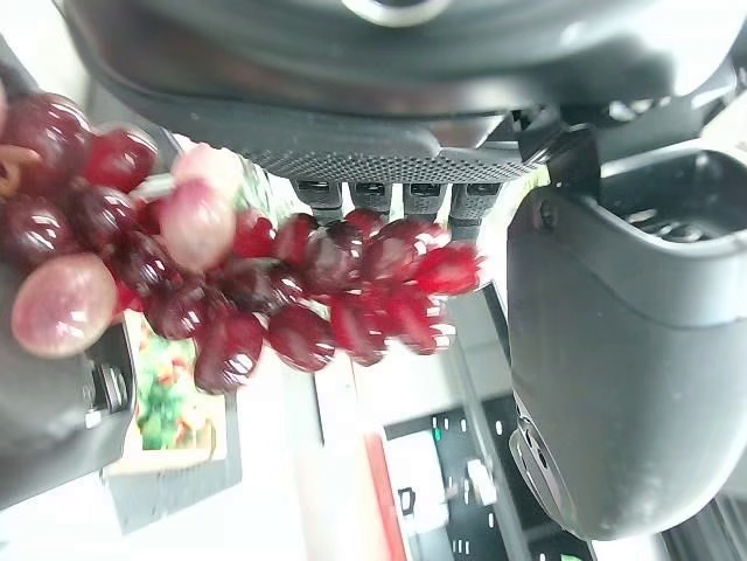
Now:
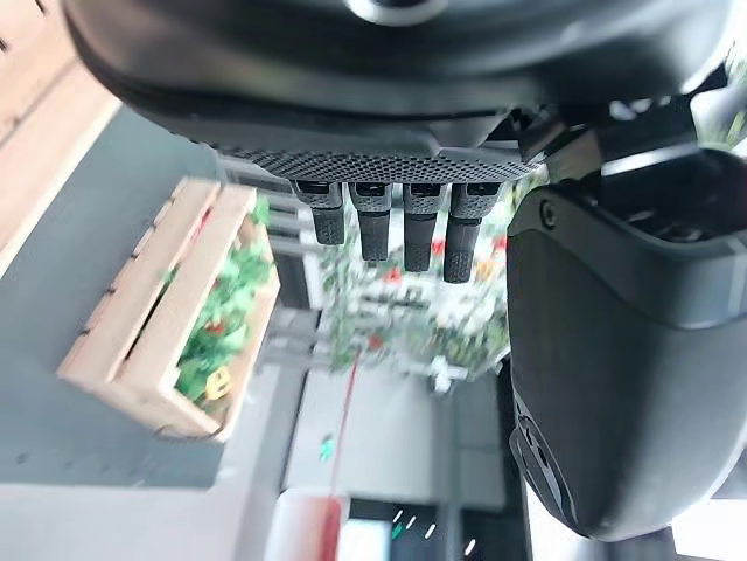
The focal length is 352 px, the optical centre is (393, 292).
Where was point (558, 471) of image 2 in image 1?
on the gripper
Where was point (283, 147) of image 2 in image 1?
on the gripper
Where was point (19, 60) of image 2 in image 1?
out of view
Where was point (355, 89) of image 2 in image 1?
on the gripper
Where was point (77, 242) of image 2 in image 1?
out of view
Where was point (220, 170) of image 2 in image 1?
hidden
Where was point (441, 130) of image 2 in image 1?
on the gripper
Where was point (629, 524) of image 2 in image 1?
on the gripper
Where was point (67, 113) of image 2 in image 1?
out of view
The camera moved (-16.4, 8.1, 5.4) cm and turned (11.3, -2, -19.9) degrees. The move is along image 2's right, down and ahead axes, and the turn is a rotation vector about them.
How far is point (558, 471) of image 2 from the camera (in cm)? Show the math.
Match in image 1: it moves with the camera, so can't triangulate
Depth ≈ 9.5 cm
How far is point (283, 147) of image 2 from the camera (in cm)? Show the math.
Match in image 1: it moves with the camera, so can't triangulate
Depth ≈ 6.9 cm
